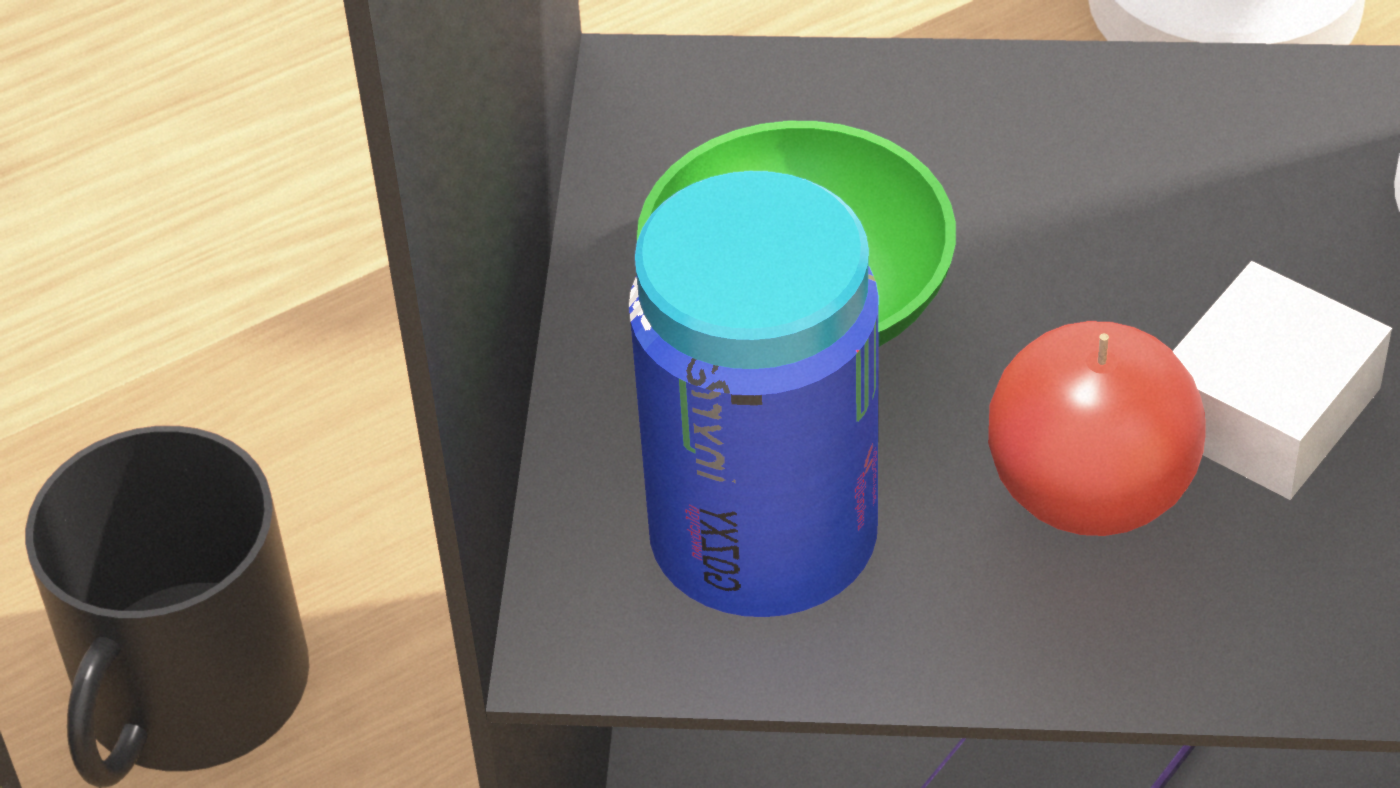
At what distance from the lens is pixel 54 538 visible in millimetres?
1140

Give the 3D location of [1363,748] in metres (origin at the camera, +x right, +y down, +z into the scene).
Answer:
(0.178, 0.095, 0.807)

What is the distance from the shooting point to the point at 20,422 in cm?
213.7

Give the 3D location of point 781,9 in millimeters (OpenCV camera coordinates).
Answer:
(65, -306, 2392)

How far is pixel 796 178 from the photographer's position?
0.785m

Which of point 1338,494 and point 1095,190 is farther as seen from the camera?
point 1095,190

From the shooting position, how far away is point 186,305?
2206 millimetres

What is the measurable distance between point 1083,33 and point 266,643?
0.515m

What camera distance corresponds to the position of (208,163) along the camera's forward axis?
7.558ft

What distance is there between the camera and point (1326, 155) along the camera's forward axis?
3.120 ft

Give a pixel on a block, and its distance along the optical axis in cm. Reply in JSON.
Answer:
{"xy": [1281, 376], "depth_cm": 85.6}

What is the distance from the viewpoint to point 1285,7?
1.367 meters

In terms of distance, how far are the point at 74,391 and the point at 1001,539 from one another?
4.611 ft

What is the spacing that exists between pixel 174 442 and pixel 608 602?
1.152ft

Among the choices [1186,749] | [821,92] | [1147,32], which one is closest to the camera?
[821,92]

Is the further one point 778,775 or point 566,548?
point 778,775

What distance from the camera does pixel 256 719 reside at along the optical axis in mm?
1153

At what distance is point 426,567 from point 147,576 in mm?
111
